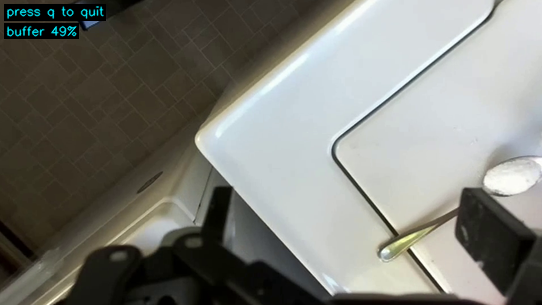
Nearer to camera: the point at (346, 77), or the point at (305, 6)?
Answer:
The point at (346, 77).
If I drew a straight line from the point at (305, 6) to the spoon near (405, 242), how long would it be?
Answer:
996 mm.
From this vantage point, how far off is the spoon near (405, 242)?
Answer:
393 mm.
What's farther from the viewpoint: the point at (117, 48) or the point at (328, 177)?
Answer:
The point at (117, 48).
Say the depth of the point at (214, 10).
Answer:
1225 mm.
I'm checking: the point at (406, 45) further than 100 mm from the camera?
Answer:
Yes.
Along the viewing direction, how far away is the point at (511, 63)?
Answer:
353 mm.
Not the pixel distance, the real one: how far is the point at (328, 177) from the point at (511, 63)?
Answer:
180 mm.
